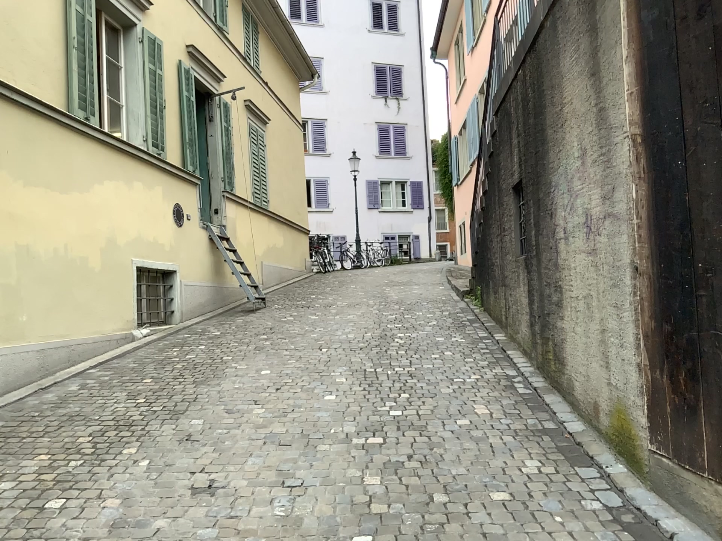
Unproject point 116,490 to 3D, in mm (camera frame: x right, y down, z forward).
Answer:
(-1292, 1186, 3234)

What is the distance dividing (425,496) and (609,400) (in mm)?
1257

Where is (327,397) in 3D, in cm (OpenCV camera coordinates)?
(-23, 103, 486)

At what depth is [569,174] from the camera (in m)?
4.09

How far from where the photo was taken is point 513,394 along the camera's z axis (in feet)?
15.8

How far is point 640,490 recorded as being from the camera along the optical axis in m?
3.06

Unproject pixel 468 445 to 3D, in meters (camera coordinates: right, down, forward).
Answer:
(0.71, 1.10, 3.78)

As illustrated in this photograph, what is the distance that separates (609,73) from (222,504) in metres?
3.09

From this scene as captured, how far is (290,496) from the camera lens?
10.3ft

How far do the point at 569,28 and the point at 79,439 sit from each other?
4.27 m

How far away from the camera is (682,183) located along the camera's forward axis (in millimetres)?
2646

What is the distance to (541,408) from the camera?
446 centimetres

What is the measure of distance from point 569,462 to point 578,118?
7.01ft

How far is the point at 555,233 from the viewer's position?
4.50 m

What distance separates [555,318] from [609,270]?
125 centimetres

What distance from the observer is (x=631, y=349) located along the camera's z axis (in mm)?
3160

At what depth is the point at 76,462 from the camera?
3625 millimetres
